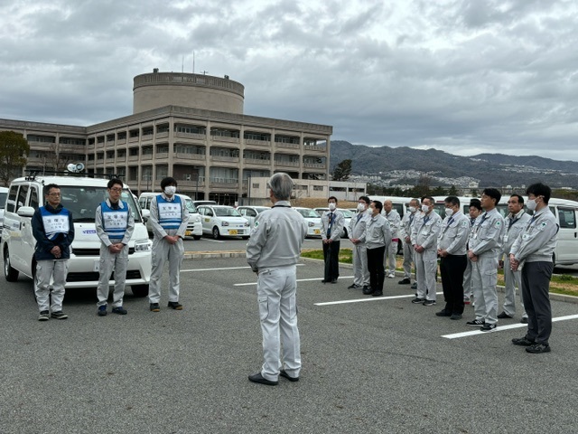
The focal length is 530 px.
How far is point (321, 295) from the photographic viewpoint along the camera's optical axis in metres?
10.2

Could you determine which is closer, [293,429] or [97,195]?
[293,429]

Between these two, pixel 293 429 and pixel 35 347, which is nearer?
pixel 293 429

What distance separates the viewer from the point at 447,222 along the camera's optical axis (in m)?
8.88

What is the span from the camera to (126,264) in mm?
8008

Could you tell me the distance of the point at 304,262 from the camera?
16031mm

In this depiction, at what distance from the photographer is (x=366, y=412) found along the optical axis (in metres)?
4.27

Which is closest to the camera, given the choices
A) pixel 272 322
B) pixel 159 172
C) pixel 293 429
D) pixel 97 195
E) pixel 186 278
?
pixel 293 429

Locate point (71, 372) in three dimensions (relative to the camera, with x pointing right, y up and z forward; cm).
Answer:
(-209, -150, 507)

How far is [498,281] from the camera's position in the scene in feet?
38.4

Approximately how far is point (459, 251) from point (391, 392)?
4340mm

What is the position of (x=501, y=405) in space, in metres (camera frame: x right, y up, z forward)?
(1.82, -1.62, 4.52)

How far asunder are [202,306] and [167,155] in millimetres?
65323

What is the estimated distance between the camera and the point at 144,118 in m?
77.2

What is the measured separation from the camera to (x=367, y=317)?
820cm

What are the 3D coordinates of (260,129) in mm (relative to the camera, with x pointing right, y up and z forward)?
(-4297, 13162, 79625)

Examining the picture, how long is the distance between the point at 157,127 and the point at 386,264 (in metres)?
65.2

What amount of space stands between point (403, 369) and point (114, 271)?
470 cm

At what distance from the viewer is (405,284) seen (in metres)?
12.1

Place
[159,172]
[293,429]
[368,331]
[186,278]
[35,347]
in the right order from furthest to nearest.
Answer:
1. [159,172]
2. [186,278]
3. [368,331]
4. [35,347]
5. [293,429]

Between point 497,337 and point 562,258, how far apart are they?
880cm

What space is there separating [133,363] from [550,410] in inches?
154
